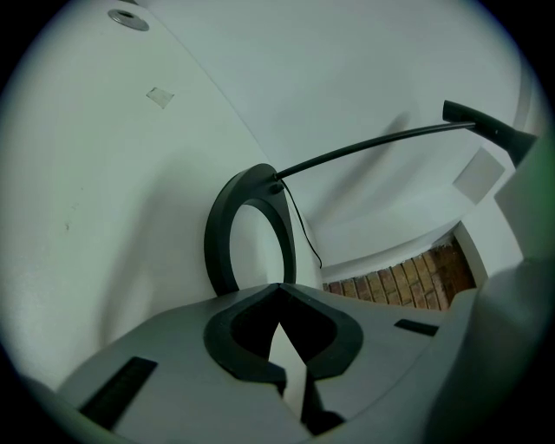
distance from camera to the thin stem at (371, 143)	12.9 centimeters
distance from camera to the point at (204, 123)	11.4 centimeters
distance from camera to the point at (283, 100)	18.0 centimeters
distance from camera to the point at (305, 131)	22.4 centimeters
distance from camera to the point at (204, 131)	11.2 centimeters
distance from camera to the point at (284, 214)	18.8 centimeters
